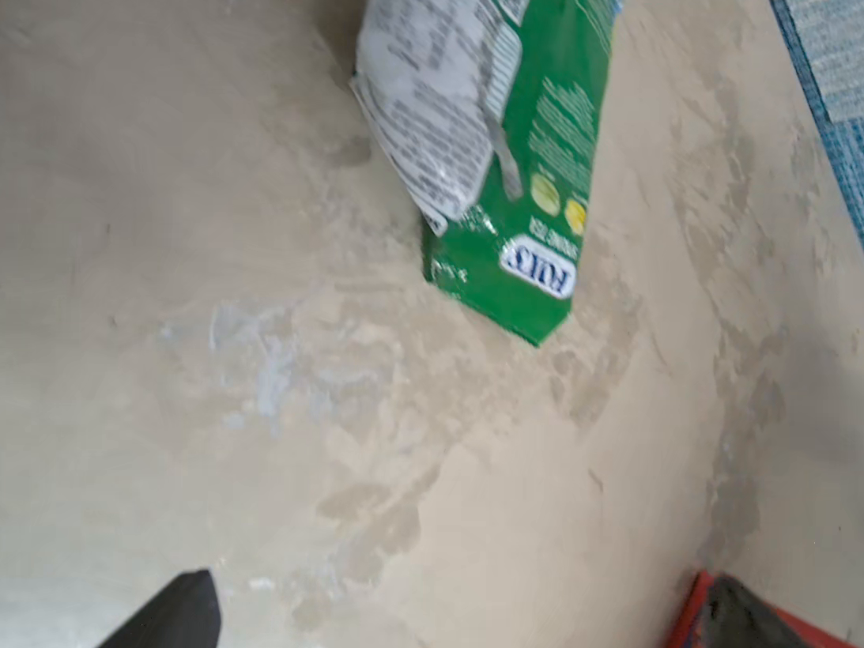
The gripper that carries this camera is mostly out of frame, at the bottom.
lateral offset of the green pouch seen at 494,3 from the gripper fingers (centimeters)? Close to 1.5 cm right.
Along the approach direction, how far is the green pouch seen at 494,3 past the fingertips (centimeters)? Around 13.0 cm to go.
